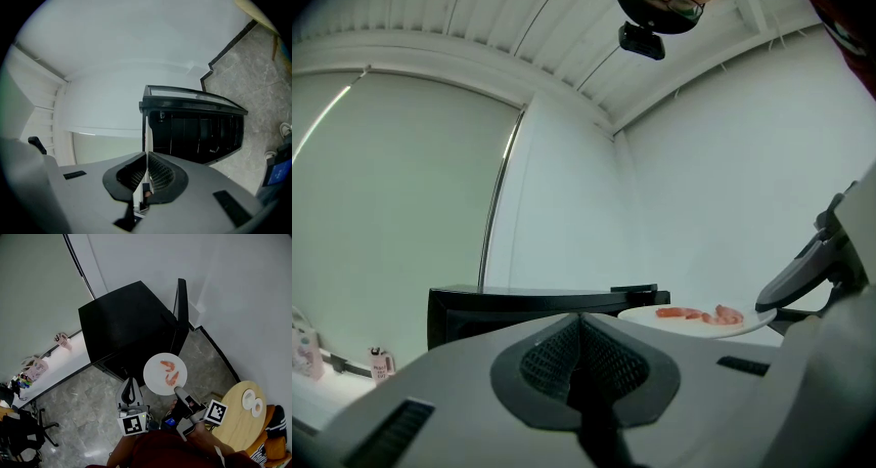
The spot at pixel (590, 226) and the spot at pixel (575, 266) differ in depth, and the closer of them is the spot at pixel (575, 266).
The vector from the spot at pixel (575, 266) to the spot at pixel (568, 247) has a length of 0.141m.
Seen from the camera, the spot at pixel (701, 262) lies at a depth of 0.987m.
